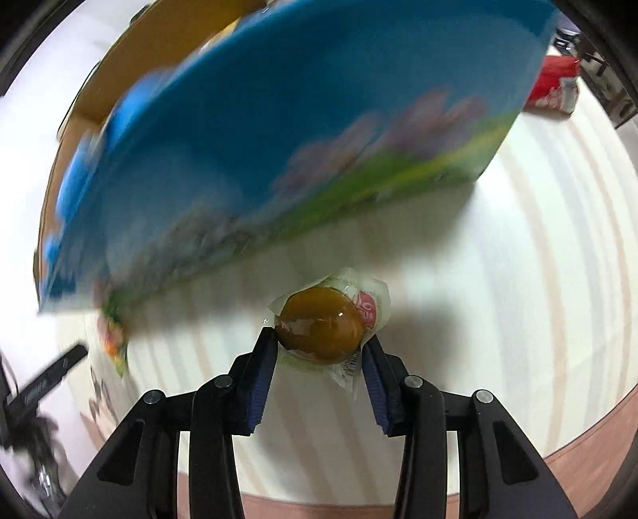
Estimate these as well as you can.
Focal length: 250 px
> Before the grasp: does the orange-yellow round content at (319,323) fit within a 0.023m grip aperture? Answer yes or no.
No.
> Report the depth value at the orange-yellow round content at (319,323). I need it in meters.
0.098m.
